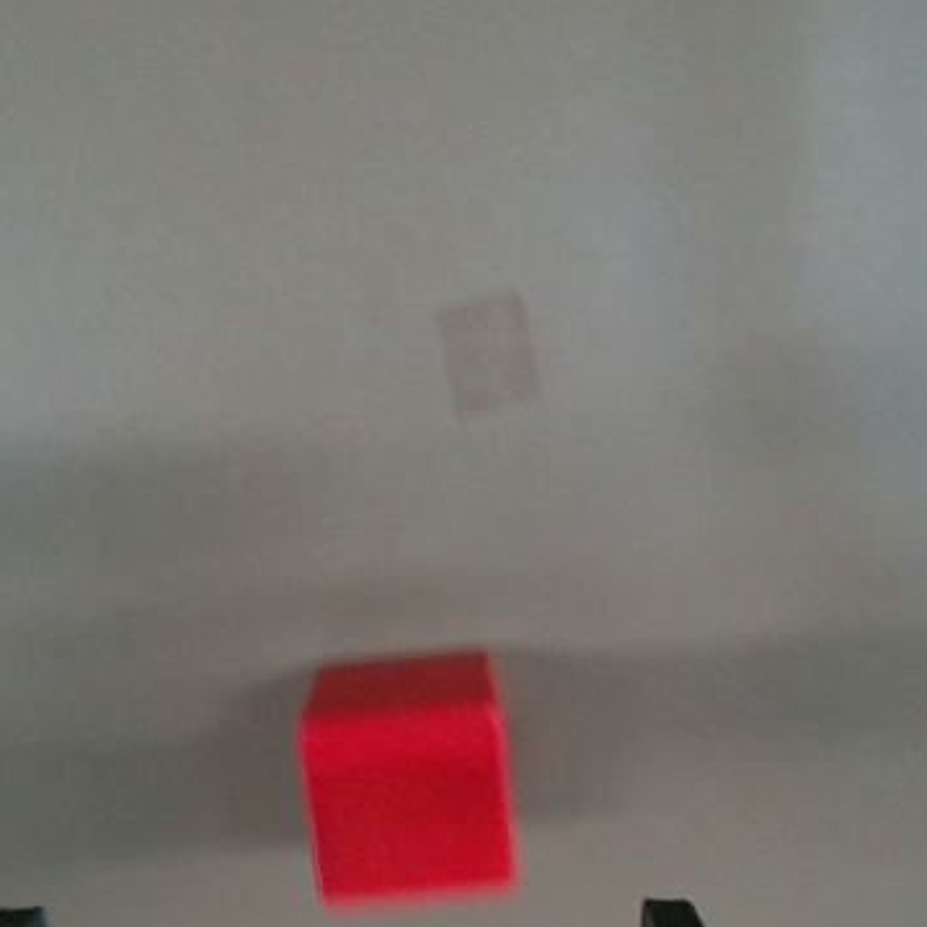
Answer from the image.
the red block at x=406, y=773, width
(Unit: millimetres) 50 mm wide.
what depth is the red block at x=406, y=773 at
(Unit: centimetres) About 24 cm.
